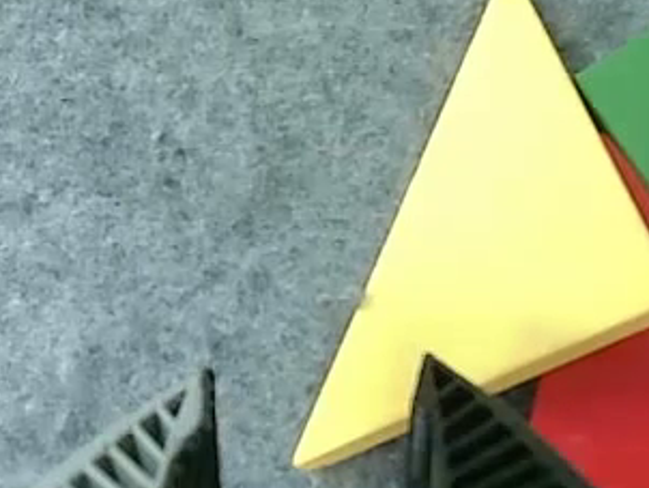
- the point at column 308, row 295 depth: 17.7cm
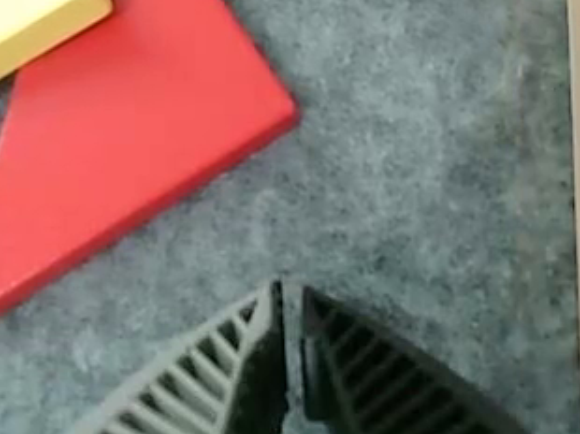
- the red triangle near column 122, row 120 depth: 14.8cm
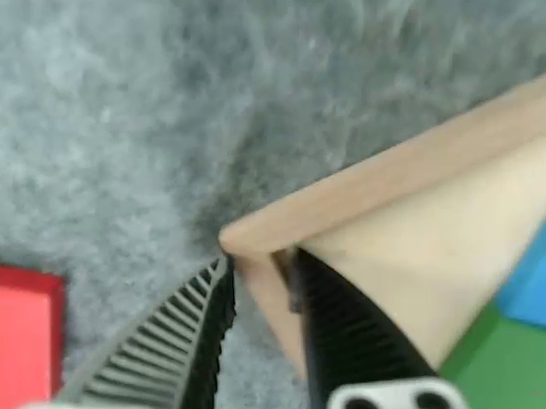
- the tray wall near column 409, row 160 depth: 10.3cm
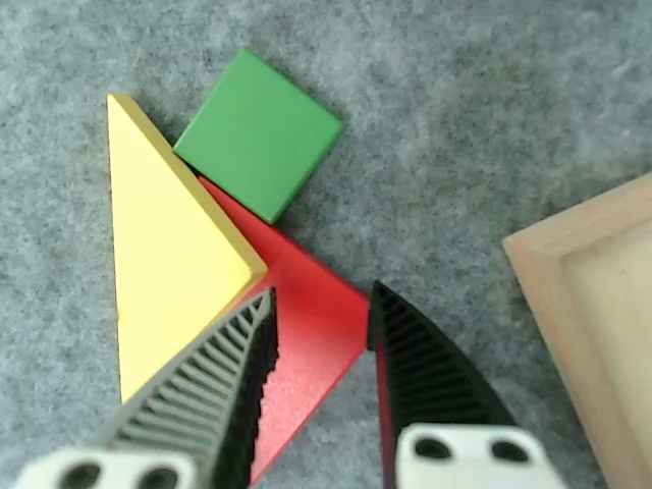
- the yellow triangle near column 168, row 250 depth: 12.8cm
